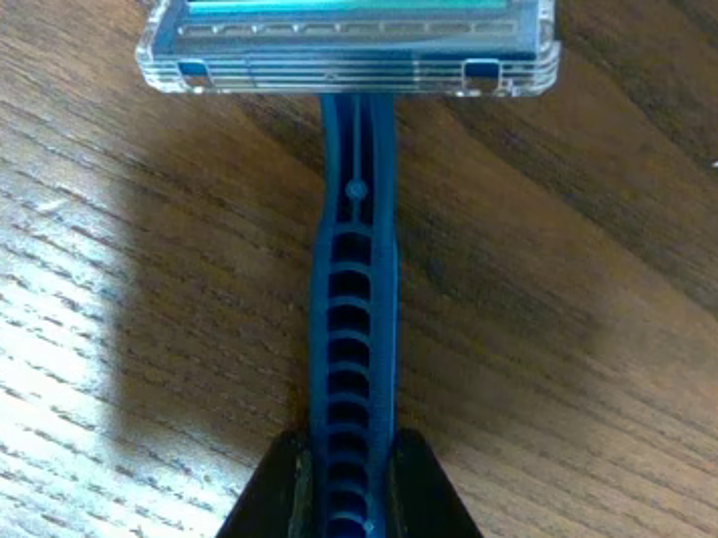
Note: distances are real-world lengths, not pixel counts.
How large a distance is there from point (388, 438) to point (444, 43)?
5.1cm

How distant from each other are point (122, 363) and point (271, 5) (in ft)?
0.174

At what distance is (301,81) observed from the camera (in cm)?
7.4

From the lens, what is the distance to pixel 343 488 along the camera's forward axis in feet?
0.293

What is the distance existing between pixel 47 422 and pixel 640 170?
0.092 metres

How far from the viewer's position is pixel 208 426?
0.096 m

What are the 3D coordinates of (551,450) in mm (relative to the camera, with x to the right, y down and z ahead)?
(30, 28, 106)

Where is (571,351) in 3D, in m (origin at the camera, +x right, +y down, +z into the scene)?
(0.032, 0.012, 0.101)

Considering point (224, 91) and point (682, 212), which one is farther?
point (682, 212)

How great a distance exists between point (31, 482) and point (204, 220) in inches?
1.86

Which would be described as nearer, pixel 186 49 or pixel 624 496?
pixel 186 49

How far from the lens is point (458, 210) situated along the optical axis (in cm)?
9.2

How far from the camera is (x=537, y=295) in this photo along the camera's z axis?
98 millimetres

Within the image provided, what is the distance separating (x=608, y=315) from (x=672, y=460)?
0.095 feet

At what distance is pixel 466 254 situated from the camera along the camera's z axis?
9.4 cm

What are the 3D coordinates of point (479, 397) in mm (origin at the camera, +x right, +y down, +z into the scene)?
(18, 19, 101)

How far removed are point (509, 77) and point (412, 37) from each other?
12 millimetres

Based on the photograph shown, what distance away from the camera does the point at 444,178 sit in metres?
0.091

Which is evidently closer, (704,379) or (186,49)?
(186,49)

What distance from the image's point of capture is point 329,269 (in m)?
0.086

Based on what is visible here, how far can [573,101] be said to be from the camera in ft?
0.296
